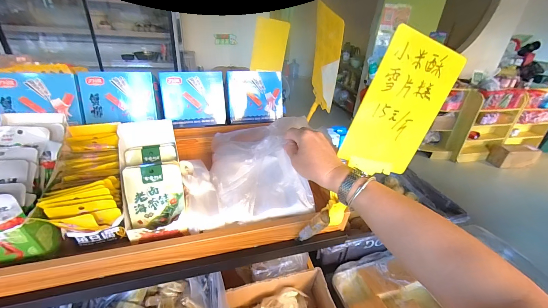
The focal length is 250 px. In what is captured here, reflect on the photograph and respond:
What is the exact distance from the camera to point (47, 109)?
60.0 centimetres

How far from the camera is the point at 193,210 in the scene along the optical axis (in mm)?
448

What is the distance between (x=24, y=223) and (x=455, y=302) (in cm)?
55.1

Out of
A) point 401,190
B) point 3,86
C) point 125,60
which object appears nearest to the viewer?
point 3,86

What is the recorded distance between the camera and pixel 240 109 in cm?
73.6

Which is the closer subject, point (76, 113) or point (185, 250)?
point (185, 250)

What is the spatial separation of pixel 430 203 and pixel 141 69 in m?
2.492

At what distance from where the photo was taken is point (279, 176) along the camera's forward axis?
55.1 cm

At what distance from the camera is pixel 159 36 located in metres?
2.274

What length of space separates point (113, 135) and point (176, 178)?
16.8cm

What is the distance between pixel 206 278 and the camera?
2.103ft

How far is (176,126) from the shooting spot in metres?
0.684

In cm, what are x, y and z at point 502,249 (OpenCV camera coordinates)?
(71.9, 30.0, 78.5)

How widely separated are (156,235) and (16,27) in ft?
8.575

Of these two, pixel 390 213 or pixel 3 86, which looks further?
pixel 3 86

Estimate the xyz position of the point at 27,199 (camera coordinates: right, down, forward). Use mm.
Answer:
(-360, 67, 365)

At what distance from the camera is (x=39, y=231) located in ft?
1.262

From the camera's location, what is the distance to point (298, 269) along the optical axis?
71.6 cm

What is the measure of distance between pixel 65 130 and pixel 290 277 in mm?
625

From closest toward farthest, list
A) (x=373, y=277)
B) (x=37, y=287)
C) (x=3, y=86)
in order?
(x=37, y=287), (x=3, y=86), (x=373, y=277)

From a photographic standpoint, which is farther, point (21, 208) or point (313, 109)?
point (313, 109)

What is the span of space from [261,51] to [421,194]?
0.913 metres

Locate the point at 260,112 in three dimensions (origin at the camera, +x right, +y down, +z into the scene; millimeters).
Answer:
(-41, -127, 759)
